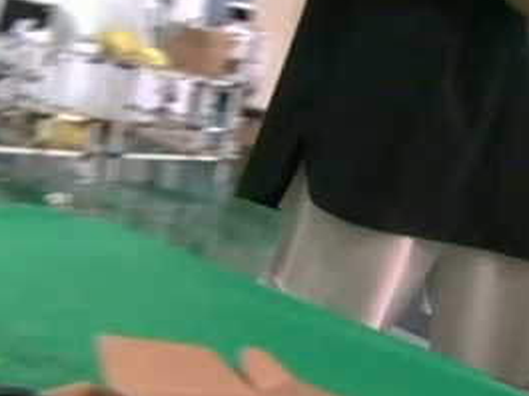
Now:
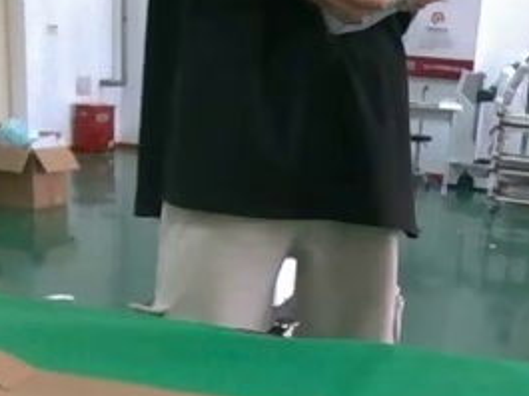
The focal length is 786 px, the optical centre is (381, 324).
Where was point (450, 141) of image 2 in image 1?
out of view
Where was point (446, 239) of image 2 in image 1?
out of view
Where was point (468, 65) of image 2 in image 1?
out of view
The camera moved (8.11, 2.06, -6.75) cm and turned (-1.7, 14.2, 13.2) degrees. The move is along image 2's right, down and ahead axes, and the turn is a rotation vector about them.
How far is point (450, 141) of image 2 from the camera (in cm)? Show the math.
Same point in image 1: out of view, so can't triangulate
Estimated depth: about 636.1 cm
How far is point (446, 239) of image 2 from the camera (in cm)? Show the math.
Same point in image 1: out of view, so can't triangulate
Estimated depth: about 491.5 cm
